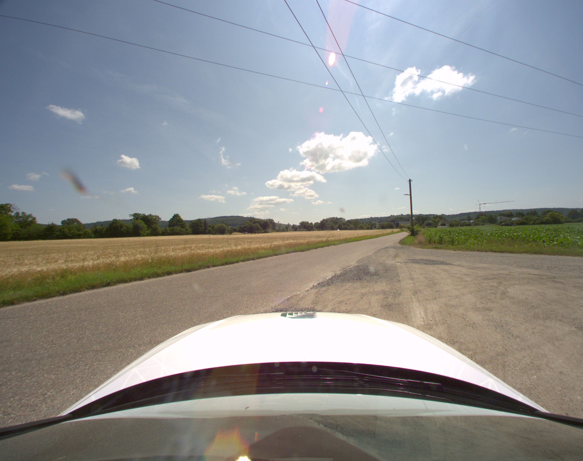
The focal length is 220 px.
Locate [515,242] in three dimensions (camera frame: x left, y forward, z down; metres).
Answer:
(-12.16, 12.04, 0.75)

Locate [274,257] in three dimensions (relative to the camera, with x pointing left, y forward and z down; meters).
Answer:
(1.15, 11.70, 1.49)

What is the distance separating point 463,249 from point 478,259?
12.1 ft

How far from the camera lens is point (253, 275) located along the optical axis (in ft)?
23.3

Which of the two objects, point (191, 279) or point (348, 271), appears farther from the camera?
point (348, 271)

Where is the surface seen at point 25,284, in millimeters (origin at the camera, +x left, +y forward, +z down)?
(7340, 5920, 1470)

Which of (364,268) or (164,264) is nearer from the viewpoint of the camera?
(364,268)

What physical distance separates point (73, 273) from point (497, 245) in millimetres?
19176

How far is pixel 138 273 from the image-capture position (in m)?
6.87

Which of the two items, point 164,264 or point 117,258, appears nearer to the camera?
point 117,258

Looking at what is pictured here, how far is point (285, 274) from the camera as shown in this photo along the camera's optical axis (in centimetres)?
730

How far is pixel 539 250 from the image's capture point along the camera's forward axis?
398 inches

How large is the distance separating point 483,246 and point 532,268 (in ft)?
19.1

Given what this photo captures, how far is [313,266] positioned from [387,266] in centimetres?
277

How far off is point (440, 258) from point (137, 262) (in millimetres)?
12589

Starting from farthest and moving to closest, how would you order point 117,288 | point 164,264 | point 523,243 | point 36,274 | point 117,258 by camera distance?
point 523,243
point 164,264
point 117,258
point 36,274
point 117,288

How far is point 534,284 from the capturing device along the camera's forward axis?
538 centimetres

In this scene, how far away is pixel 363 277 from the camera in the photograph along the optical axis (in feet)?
21.4

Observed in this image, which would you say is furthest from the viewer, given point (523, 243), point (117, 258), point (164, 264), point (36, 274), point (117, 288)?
point (523, 243)

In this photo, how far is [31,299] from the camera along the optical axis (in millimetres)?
4733

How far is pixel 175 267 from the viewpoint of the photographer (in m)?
7.99

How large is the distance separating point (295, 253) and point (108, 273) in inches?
354

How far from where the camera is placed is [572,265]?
7.33 meters
